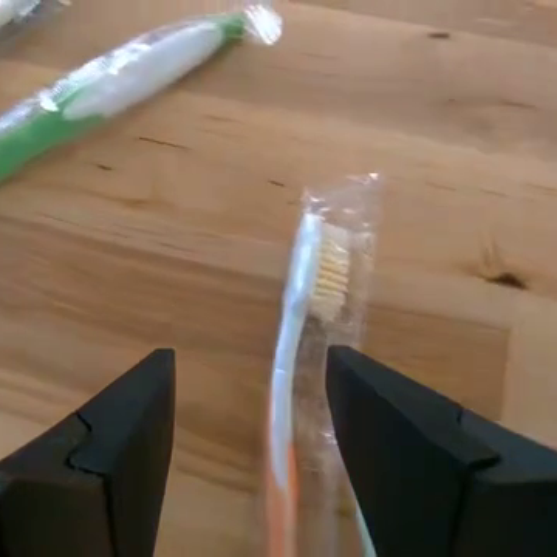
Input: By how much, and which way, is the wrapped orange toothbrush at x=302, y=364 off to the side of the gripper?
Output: Right 0.6 inches.
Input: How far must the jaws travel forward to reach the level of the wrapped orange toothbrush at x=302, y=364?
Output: Roughly 1.1 inches.
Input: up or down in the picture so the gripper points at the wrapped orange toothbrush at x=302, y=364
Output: Down.
